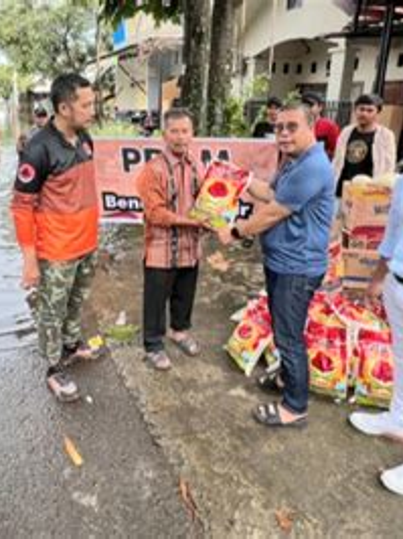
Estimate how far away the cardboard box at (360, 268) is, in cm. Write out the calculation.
Edges: (360, 249), (360, 288)
Physical span ≈ 29.4 cm
Apparent span = 288 - 249 = 39 px
Focal length ≈ 510 px
Depth = focal length · physical span / apparent span = 510 · 29.4 / 39 = 384.5 cm
